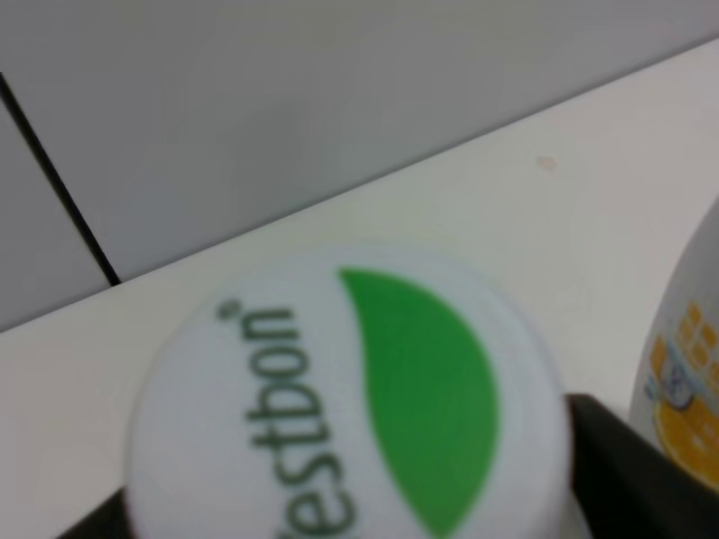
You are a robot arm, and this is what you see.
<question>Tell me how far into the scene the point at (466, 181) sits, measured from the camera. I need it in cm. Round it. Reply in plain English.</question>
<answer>Relative to the camera, the point at (466, 181) sits at a depth of 45 centimeters.</answer>
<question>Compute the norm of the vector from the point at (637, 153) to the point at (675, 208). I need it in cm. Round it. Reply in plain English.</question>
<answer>Between the point at (637, 153) and the point at (675, 208), the distance is 6 centimeters.</answer>
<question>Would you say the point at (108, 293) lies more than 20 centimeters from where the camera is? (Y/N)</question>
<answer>Y.</answer>
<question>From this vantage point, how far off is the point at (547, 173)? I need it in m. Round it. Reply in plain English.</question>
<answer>The camera sees the point at (547, 173) at a depth of 0.45 meters.</answer>
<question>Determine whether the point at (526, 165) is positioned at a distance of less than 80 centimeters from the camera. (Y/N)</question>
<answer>Y.</answer>
